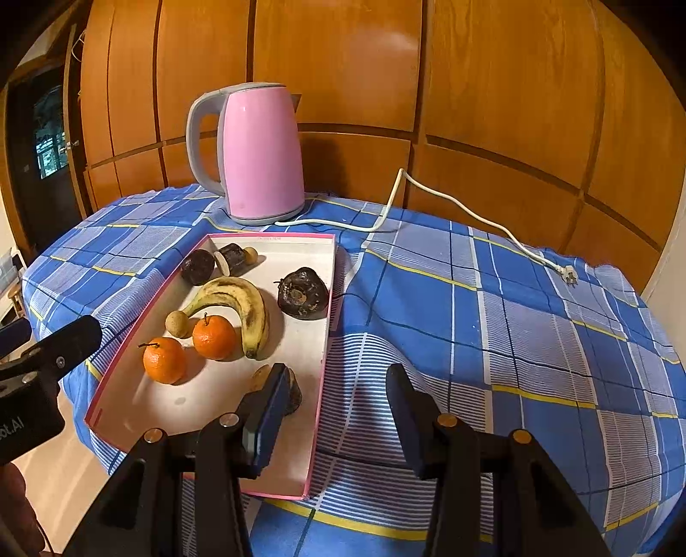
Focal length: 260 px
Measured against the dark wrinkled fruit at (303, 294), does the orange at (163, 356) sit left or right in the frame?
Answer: Left
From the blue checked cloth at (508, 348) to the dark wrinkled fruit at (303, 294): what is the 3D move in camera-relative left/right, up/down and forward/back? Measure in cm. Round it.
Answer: Left by 22 centimeters, up by 6 centimeters and back by 1 centimeter
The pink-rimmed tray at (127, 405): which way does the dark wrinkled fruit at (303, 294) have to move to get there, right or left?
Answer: Left
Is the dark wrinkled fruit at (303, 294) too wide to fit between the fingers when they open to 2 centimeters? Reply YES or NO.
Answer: YES
